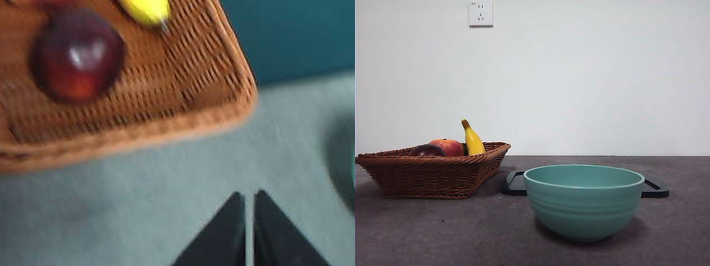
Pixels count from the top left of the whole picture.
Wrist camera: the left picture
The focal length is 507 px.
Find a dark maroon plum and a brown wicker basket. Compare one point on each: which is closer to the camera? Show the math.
Dark maroon plum: pixel (77, 54), depth ≈ 32.7 cm
Brown wicker basket: pixel (207, 38), depth ≈ 39.6 cm
Compare the depths: 32.7 < 39.6
Answer: dark maroon plum
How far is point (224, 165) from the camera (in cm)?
40.2
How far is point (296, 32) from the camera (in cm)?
50.5
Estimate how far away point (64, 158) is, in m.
0.295
